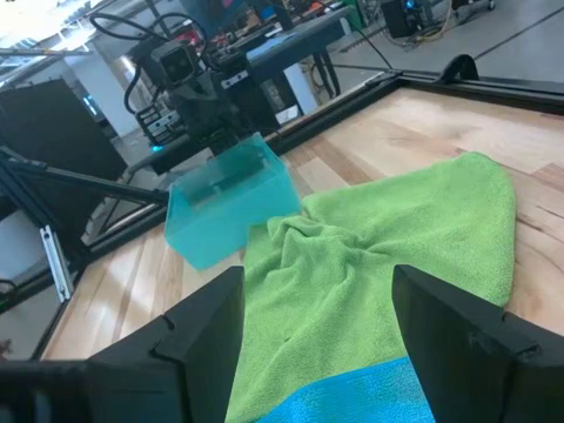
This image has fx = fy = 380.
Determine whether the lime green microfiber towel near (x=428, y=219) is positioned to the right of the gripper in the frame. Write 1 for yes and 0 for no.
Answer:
1
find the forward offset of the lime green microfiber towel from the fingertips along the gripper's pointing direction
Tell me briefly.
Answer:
About 24.6 cm, forward only.
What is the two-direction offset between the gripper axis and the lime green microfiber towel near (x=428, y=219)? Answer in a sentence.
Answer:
You'd move 13.1 cm right and 7.8 cm down.
